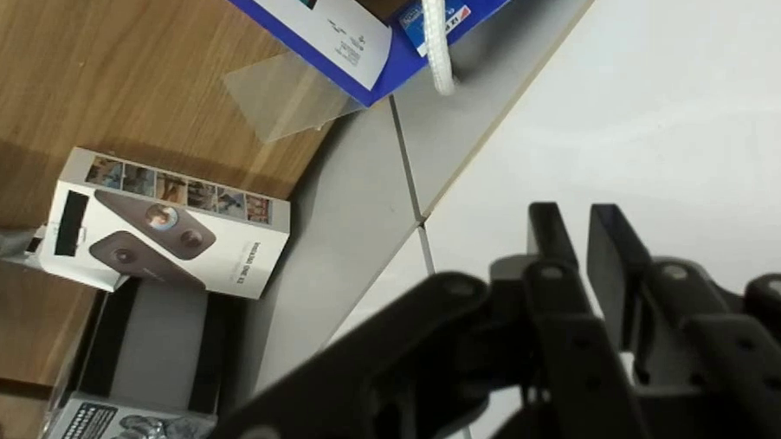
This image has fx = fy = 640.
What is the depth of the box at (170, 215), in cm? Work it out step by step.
Physical size ≈ 12.1 cm
Edges: (153, 279), (181, 175)
Apparent size = √((181 − 153)² + (279 − 175)²) = 108 px
Distance = focal length × physical size / apparent size = 640 × 12.1 / 108 = 71.7 cm
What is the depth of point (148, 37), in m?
0.610
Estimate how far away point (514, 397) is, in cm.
34.4
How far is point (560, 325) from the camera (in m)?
0.102
